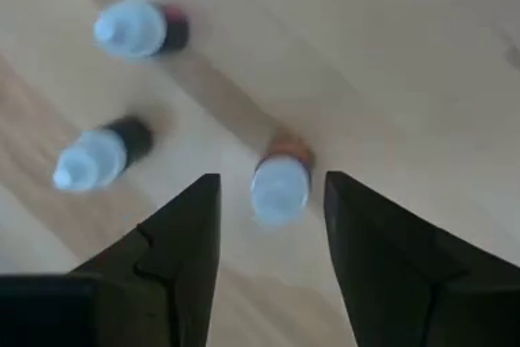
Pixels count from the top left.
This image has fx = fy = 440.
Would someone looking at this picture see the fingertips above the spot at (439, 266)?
Yes.
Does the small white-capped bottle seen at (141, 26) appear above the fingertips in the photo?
Yes.
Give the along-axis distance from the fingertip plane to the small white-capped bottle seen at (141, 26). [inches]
Approximately 1.3 in.
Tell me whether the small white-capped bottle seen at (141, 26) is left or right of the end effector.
I'd say left.
